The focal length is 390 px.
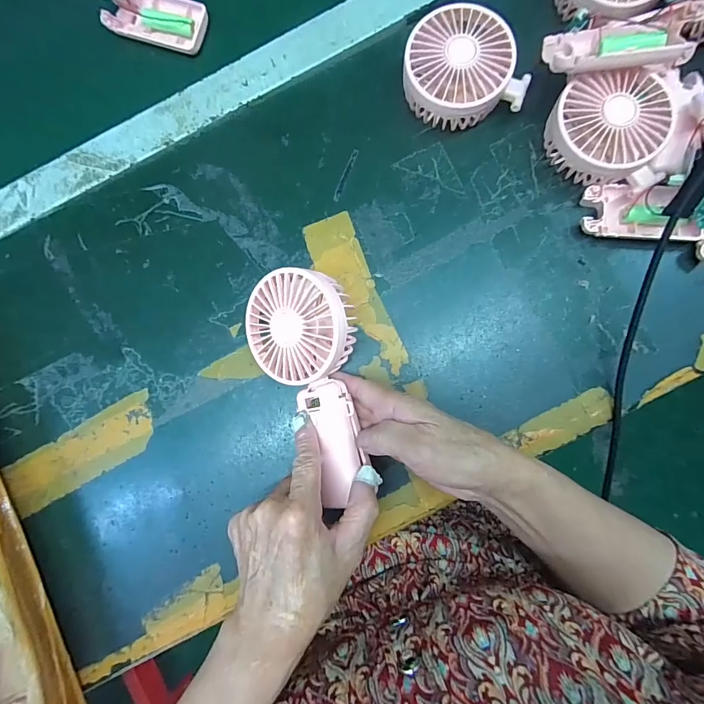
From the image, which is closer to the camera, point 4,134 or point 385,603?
point 385,603

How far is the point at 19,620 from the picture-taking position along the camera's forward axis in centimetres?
29.1

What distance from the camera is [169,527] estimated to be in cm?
33.7

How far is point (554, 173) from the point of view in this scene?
1.115 feet

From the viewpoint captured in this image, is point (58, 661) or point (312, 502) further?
point (58, 661)

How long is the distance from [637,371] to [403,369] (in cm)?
19.2

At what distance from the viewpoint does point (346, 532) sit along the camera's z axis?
25.0 centimetres

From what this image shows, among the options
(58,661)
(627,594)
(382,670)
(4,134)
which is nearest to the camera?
(382,670)

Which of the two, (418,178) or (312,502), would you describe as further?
(418,178)

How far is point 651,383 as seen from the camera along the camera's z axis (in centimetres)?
32.3

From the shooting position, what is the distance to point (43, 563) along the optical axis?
341 millimetres

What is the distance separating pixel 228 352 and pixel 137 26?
0.328 metres

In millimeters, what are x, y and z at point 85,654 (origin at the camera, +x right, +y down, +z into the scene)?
(-230, 261, 332)

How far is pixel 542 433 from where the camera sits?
323 mm

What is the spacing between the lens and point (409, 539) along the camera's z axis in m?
0.343

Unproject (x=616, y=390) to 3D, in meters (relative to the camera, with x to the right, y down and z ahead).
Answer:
(0.216, 0.031, 0.315)

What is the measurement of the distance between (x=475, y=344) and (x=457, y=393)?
1.77 inches

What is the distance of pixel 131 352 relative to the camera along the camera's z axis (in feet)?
1.139

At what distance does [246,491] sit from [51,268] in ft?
0.898

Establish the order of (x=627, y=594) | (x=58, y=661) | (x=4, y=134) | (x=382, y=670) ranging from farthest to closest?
(x=4, y=134) > (x=58, y=661) > (x=627, y=594) > (x=382, y=670)

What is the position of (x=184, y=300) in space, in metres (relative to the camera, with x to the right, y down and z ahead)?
(-0.151, -0.047, 0.348)

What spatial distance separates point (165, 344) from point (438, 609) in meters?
0.301

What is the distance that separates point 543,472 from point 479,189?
242 millimetres
